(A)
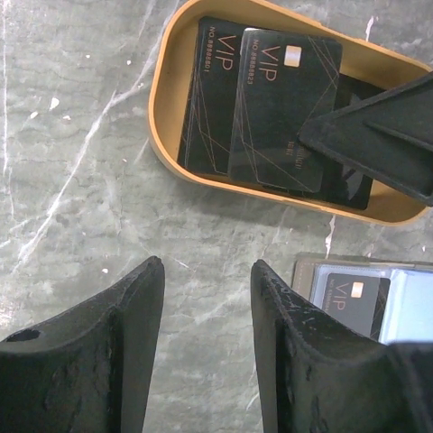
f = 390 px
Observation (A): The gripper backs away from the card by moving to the left.
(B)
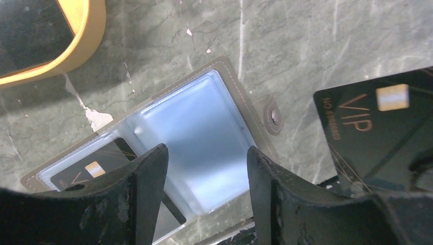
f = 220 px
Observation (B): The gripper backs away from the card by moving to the right.
